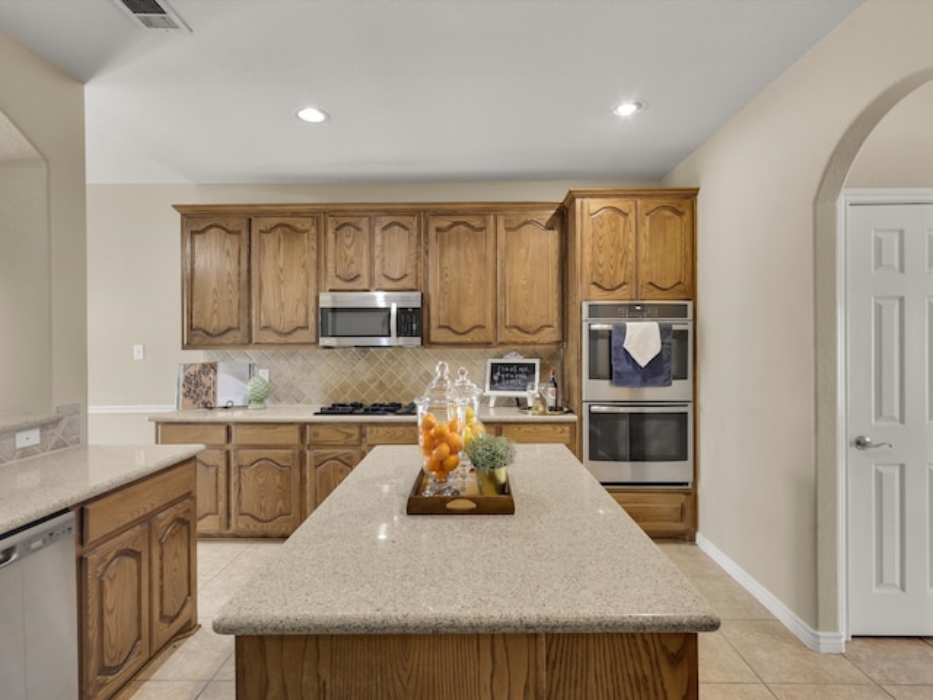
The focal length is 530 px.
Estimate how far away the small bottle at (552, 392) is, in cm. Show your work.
Edges: (552, 368), (552, 410)
Actual size ≈ 30.9 cm
Size in pixels = 410 − 368 = 42 px
Depth = focal length × actual size ÷ size in pixels = 530 × 30.9 ÷ 42 = 389.9 cm
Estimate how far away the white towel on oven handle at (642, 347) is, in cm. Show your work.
Edges: (642, 321), (643, 368)
Actual size ≈ 30.5 cm
Size in pixels = √((643 − 642)² + (368 − 321)²) = 47 px
Depth = focal length × actual size ÷ size in pixels = 530 × 30.5 ÷ 47 = 343.9 cm
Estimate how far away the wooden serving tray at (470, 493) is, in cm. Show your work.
Edges: (406, 501), (514, 501)
Actual size ≈ 30.4 cm
Size in pixels = 514 − 406 = 108 px
Depth = focal length × actual size ÷ size in pixels = 530 × 30.4 ÷ 108 = 149.2 cm
